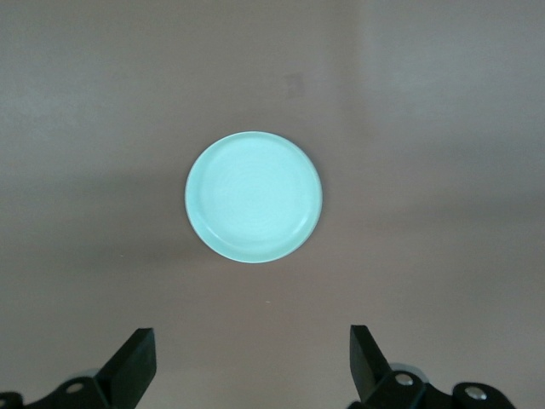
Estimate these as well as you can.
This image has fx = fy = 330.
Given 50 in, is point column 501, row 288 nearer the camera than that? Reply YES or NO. YES
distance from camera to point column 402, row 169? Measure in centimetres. I'd say 46.8 cm.
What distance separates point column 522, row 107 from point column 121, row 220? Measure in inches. roughly 23.0 in
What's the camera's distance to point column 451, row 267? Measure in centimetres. Point column 451, row 267 sits about 51.0 cm away.
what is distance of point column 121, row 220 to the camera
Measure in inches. It's roughly 18.5 in from the lens.
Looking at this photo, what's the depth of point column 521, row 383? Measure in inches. Somewhere near 22.4 in.
